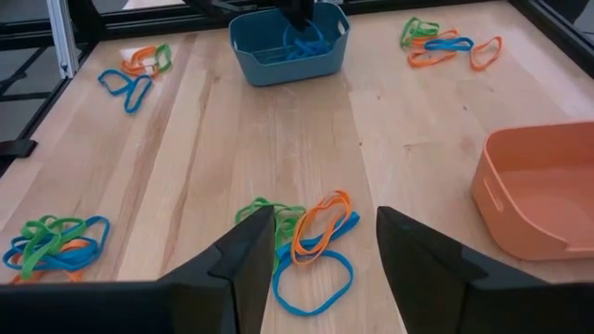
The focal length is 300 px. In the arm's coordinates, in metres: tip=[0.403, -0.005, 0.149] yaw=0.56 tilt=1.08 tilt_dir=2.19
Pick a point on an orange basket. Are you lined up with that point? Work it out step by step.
Orange basket: at (533, 182)
Going straight down, the gripper lands at: (334, 327)
Error right in the image ≈ 0.196 m
Error up in the image ≈ 0.117 m
Image right, in the arm's axes = (cos(yaw), sin(yaw)) = (cos(0.56), sin(0.56)) = (0.847, 0.531)
Image up, in the arm's axes = (-sin(yaw), cos(yaw)) = (-0.531, 0.847)
Move = error right * image right + error up * image up = 0.196 * (0.847, 0.531) + 0.117 * (-0.531, 0.847) = (0.104, 0.203) m
New position = tip + move = (0.403, -0.005) + (0.104, 0.203) = (0.507, 0.198) m
Length of the move = sqrt(0.104^2 + 0.203^2) = 0.228 m
Lined up (within 0.02 m)? 0.228 >= 0.02, so no
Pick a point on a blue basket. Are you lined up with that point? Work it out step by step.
Blue basket: at (256, 29)
Going straight down, the gripper lands at: (334, 327)
Error right in the image ≈ -0.081 m
Error up in the image ≈ 0.377 m
Image right, in the arm's axes = (cos(yaw), sin(yaw)) = (cos(0.56), sin(0.56)) = (0.847, 0.531)
Image up, in the arm's axes = (-sin(yaw), cos(yaw)) = (-0.531, 0.847)
Move = error right * image right + error up * image up = -0.081 * (0.847, 0.531) + 0.377 * (-0.531, 0.847) = (-0.269, 0.276) m
New position = tip + move = (0.403, -0.005) + (-0.269, 0.276) = (0.134, 0.271) m
Length of the move = sqrt((-0.269)^2 + 0.276^2) = 0.385 m
Lined up (within 0.02 m)? 0.385 >= 0.02, so no
